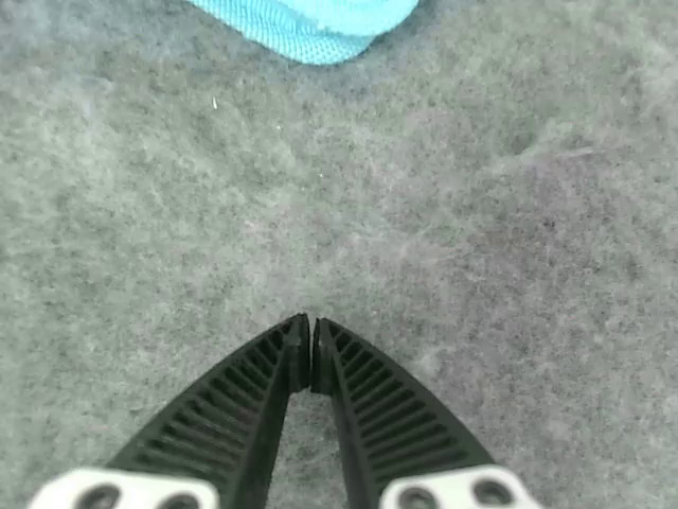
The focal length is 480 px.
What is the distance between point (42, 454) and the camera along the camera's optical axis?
0.124m

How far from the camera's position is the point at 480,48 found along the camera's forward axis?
14.9 centimetres

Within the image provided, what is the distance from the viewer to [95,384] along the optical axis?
0.416 ft

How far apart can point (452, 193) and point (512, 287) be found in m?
0.034

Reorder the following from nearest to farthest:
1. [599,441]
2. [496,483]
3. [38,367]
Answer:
[496,483] < [38,367] < [599,441]

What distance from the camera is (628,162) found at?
0.153 metres

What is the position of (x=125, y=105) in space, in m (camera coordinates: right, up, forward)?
(-0.062, 0.041, 0.133)

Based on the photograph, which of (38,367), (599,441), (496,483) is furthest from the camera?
(599,441)

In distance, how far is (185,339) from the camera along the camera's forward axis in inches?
5.14

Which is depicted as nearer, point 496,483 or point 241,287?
point 496,483

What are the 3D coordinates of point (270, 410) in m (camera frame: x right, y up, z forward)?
(-0.016, -0.032, 0.099)

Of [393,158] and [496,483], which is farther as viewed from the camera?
[393,158]

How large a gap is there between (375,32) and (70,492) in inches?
4.56

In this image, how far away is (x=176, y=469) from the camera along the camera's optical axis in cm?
7.8

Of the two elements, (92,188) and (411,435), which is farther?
(92,188)

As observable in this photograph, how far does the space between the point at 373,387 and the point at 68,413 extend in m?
0.083

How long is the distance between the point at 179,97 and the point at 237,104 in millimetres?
16

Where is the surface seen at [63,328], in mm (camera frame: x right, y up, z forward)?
(-76, -19, 127)

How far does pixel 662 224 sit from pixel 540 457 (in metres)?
0.083

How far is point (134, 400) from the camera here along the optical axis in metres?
0.128

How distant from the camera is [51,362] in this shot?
12.6cm

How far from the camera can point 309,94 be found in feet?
0.460
